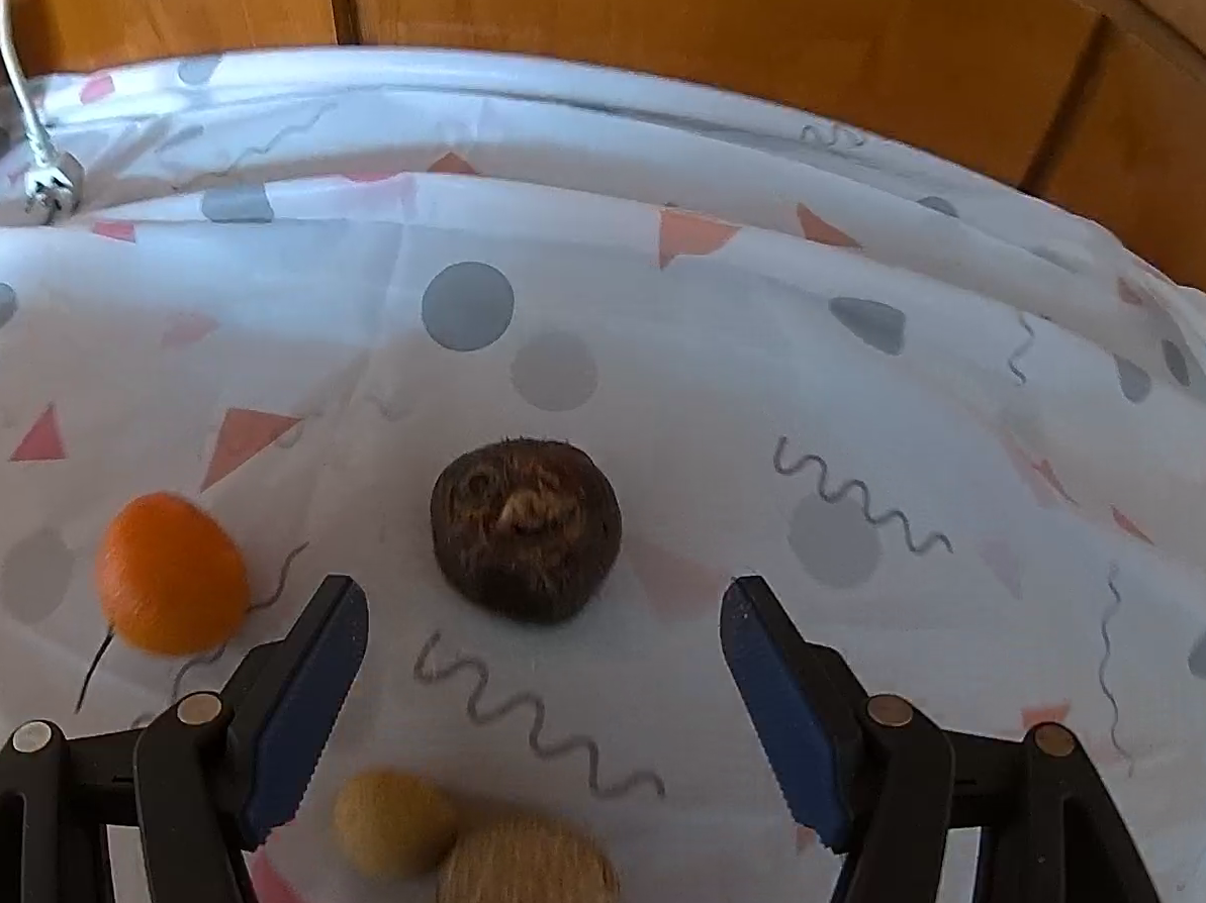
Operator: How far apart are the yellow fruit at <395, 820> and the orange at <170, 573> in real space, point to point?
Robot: 0.071m.
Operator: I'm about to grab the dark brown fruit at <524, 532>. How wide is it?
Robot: 0.045m.
